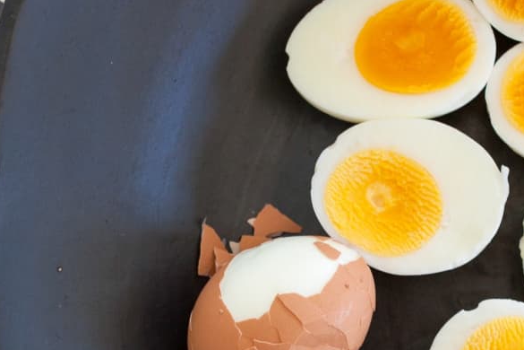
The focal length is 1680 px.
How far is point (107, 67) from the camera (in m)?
0.452
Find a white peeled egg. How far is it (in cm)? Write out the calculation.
Location: (390, 52)
Edges: (290, 60), (492, 47)
Size in pixels = √((492 − 290)² + (60 − 47)²) = 202 px
Actual size ≈ 5.7 cm
Distance = focal length × actual size / size in pixels = 1680 × 5.7 / 202 = 47.4 cm
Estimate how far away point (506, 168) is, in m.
0.480
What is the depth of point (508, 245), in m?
0.480
